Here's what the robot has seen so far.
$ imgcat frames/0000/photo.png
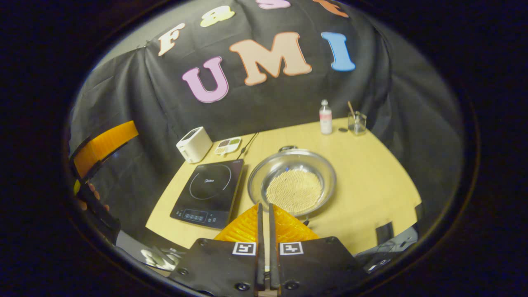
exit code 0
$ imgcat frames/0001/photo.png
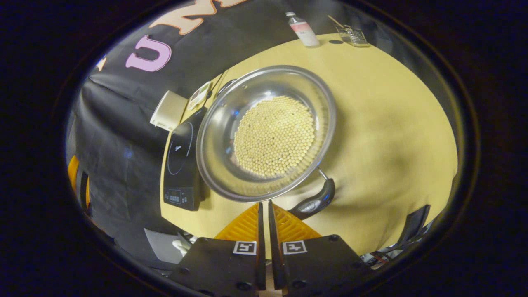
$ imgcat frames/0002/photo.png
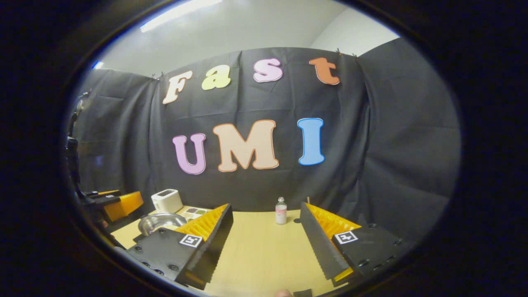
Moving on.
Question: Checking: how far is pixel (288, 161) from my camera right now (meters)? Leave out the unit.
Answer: 0.734

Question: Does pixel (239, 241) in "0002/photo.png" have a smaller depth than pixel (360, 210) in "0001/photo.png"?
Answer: No.

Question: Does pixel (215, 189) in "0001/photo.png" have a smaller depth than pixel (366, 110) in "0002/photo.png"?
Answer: Yes.

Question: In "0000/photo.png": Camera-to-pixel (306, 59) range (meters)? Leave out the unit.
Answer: 0.473

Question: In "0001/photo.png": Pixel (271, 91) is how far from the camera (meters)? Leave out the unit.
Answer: 0.257

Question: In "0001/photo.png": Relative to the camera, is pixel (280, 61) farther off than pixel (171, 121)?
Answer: No.

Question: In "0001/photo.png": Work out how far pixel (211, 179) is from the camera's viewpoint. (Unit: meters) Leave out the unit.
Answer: 0.231

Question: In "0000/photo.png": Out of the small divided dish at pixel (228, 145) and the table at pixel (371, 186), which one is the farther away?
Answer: small divided dish

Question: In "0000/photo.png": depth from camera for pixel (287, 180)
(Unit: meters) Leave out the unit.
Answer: 0.441

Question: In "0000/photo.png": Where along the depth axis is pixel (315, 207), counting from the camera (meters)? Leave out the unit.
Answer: 0.293

